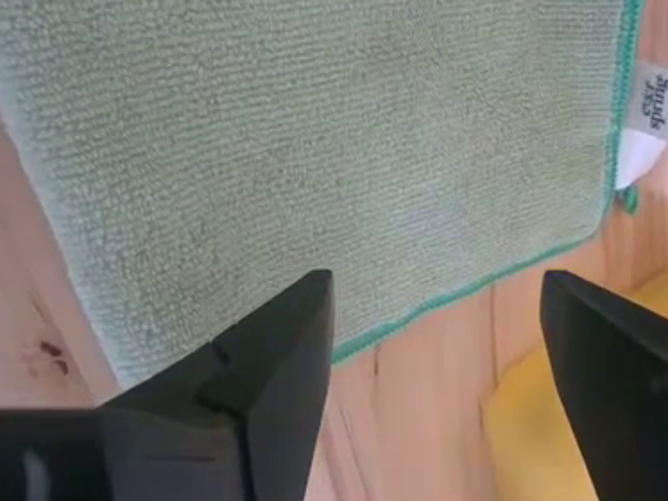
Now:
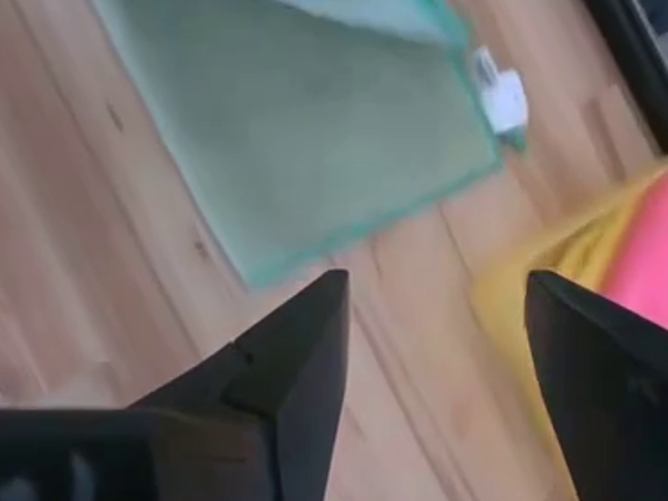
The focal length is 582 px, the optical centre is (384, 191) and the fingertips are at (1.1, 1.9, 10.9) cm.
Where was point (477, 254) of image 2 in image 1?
[516, 359]
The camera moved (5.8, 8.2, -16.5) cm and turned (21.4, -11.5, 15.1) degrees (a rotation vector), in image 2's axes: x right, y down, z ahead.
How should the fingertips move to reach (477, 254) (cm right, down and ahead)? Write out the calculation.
Same point in image 1: (516, 359)
Lens distortion: small
With the camera's turn undone = (516, 359) rotated by (-21.4, 11.5, -15.1) degrees = (776, 589)
Parallax in y = 589 - 254 = 335 px
Pixels from centre = 589 - 191 = 398 px
Depth = (focal length * move down - pixels from centre * move ahead) / parallax = (582 * 8.2 - 398 * (-16.5)) / 335 = (4772.4 - (-6567)) / 335 = 11339.4 / 335 = 33.8 cm
Right of the camera = (x - centre x) * depth / focal length = (477 - 384) * 33.8 / 582 = 5.4 cm
Down from the camera = (y - centre y) * depth / focal length = (254 - 191) * 33.8 / 582 = 3.7 cm
From the fingertips = (right, down, depth) - fingertips = (5.4, 3.7, 33.8) - (1.1, 1.9, 10.9) = (4.3, 1.8, 22.9) cm
If I closed now, would that point be between the fingertips? no
